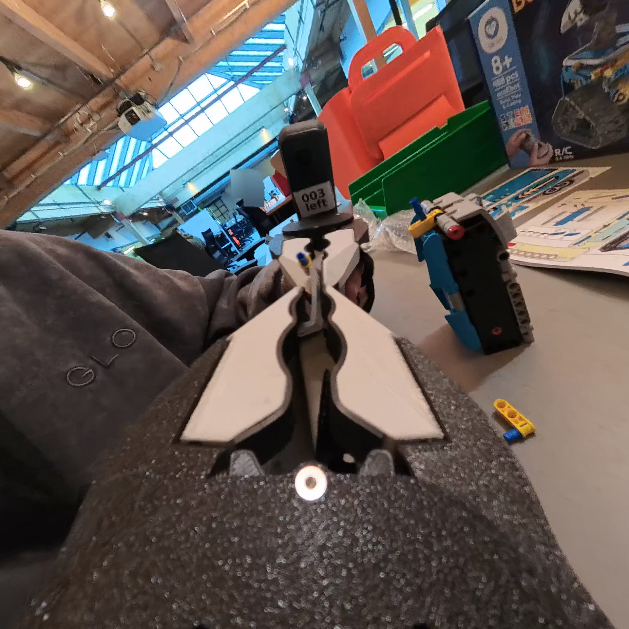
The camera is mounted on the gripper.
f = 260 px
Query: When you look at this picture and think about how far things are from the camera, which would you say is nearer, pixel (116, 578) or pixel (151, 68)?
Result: pixel (116, 578)
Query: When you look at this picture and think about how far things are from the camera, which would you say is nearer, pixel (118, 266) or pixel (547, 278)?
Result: pixel (547, 278)
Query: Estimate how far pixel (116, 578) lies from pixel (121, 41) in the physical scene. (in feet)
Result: 18.1
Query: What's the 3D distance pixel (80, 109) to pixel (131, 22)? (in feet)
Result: 4.4
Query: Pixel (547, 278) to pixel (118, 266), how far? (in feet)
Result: 1.6
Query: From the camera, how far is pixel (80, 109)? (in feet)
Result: 12.3
